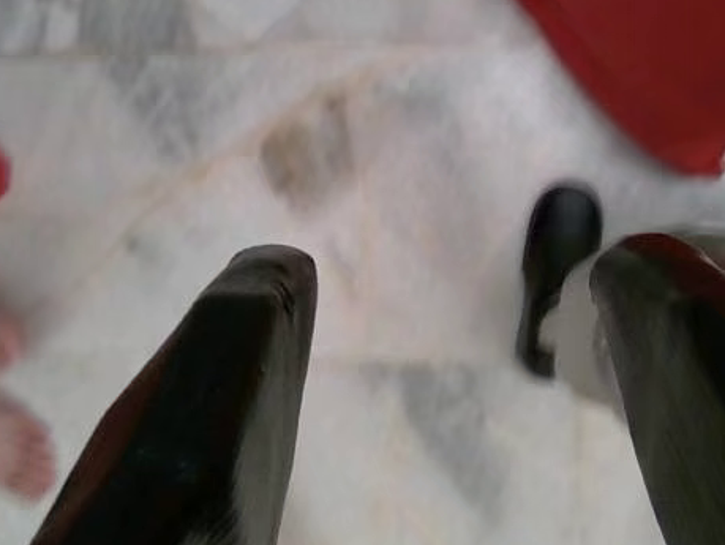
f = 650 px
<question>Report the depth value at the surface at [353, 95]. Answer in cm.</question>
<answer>61.0 centimeters.</answer>
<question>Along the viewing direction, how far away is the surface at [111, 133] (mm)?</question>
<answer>655 millimeters.</answer>
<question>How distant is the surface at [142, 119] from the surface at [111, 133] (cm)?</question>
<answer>3.7 centimeters.</answer>
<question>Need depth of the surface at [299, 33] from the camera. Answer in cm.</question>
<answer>60.7 centimeters.</answer>
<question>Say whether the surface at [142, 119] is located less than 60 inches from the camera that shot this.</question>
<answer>Yes.</answer>
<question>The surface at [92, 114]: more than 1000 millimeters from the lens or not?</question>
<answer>No.</answer>
